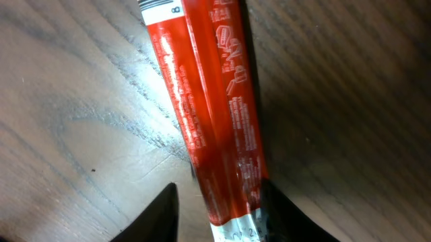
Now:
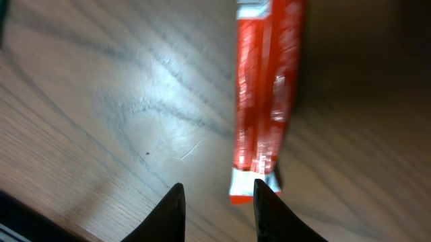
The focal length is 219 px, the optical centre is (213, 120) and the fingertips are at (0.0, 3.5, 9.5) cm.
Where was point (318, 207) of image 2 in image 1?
out of view
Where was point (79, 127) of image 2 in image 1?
[8, 128]
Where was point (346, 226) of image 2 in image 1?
out of view
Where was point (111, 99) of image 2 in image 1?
[44, 97]
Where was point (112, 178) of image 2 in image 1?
[52, 192]
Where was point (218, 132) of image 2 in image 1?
[181, 157]
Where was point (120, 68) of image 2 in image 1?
[53, 57]
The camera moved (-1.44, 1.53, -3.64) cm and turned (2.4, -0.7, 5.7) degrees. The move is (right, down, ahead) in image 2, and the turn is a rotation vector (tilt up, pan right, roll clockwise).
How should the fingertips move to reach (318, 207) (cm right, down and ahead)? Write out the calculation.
In image 1: out of view, so can't triangulate
Depth ≈ 14.7 cm
Right of the camera = (x - centre x) × depth / focal length = (318 - 213) × 14.7 / 219 = 7.0 cm
Down from the camera = (y - centre y) × depth / focal length = (207 - 120) × 14.7 / 219 = 5.8 cm
Offset = (right, down, depth) - fingertips = (7.0, 5.8, 14.7) - (0.0, 3.5, 9.5) = (7.0, 2.3, 5.2) cm
Would closing now pinch that exact spot? no
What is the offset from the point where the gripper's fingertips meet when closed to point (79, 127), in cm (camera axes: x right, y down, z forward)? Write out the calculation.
In image 1: (8, 128)
Lens distortion: small
Without the rotation = (8, 128) rotated by (-2.4, 0.7, -5.7) degrees = (14, 157)
Shift in x = 14 - 79 = -65 px
Pixels from centre = 14 - 213 = -199 px
Depth = (focal length × move right - pixels from centre × move ahead) / shift = (219 × (-1.44) - (-199) × (-3.64)) / (-65) = (-315.36 - 724.36) / (-65) = -1039.72 / (-65) = 16.0 cm
Right of the camera = (x - centre x) × depth / focal length = (79 - 213) × 16.0 / 219 = -9.8 cm
Down from the camera = (y - centre y) × depth / focal length = (127 - 120) × 16.0 / 219 = 0.5 cm
Offset = (right, down, depth) - fingertips = (-9.8, 0.5, 16.0) - (0.0, 3.5, 9.5) = (-9.8, -3.0, 6.5) cm
Would closing now pinch that exact spot? no
